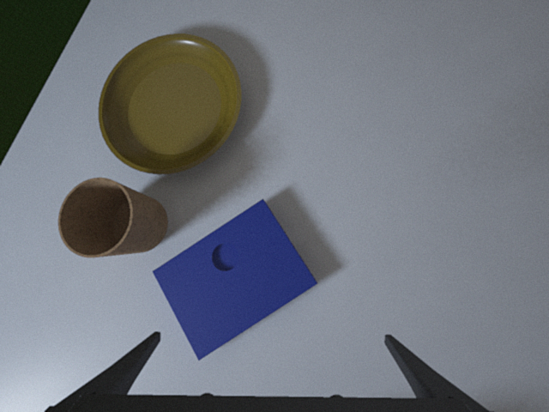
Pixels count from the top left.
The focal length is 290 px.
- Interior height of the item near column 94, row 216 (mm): 51 mm
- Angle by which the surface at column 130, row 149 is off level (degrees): 29 degrees
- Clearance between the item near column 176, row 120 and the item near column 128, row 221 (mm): 18 mm
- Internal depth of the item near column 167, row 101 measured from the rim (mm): 12 mm
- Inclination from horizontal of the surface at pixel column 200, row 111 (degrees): 0 degrees
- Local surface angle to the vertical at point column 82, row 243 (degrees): 3 degrees
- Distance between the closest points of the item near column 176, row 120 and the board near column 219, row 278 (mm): 54 mm
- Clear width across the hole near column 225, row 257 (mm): 22 mm
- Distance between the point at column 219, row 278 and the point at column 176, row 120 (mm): 146 mm
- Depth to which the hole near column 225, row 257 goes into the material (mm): 4 mm
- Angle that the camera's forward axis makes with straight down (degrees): 11 degrees
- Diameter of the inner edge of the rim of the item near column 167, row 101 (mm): 125 mm
